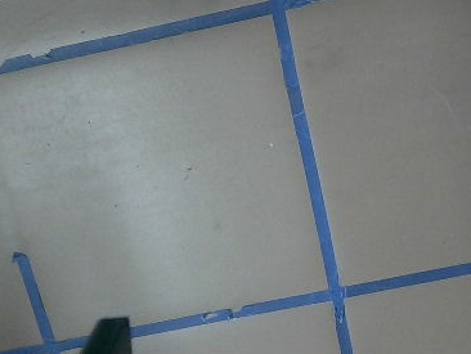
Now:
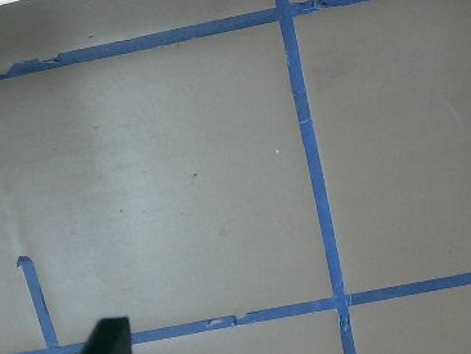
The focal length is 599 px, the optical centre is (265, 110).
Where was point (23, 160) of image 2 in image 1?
[17, 156]
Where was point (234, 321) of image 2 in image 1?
[230, 314]
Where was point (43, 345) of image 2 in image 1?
[39, 341]
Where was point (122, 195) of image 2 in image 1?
[117, 190]
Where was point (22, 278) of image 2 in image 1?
[18, 274]
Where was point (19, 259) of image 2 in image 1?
[15, 255]
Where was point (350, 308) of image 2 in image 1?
[345, 300]
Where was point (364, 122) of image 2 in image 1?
[358, 115]
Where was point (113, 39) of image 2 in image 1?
[106, 34]
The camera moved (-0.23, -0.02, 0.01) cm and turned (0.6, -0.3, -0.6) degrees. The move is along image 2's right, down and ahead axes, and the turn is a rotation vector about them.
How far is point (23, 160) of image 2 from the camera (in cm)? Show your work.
In image 1: (17, 156)
Lens distortion: small
With the camera's turn undone = (17, 156) rotated by (-0.6, 0.3, 0.6) degrees = (20, 160)
Shift in x = 20 − 23 = -3 px, too small to triangulate
Estimated depth ≈ 47.2 cm
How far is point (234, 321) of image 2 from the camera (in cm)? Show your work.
In image 1: (230, 314)
Lens distortion: small
With the camera's turn undone = (230, 314) rotated by (-0.6, 0.3, 0.6) degrees = (231, 321)
Shift in x = 231 − 234 = -3 px, too small to triangulate
Estimated depth ≈ 49.6 cm
